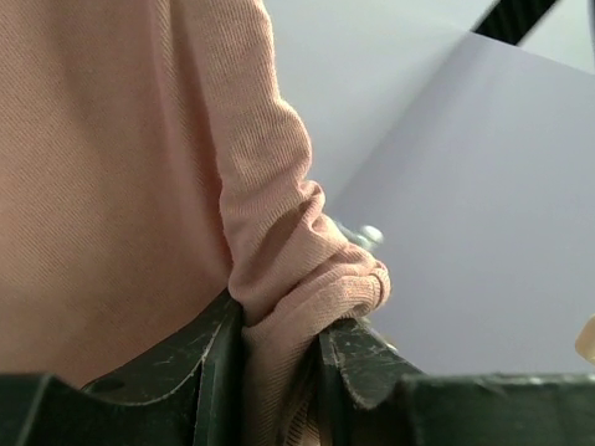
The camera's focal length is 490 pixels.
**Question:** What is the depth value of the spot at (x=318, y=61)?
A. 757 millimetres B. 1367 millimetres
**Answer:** A.

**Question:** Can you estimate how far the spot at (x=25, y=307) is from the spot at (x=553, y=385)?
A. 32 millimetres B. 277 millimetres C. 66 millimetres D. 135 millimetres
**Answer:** D.

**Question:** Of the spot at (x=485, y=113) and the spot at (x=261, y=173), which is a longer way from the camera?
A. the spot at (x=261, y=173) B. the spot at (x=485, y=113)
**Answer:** B.

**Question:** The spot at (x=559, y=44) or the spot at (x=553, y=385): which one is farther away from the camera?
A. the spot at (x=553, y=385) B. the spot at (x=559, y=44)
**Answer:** B.

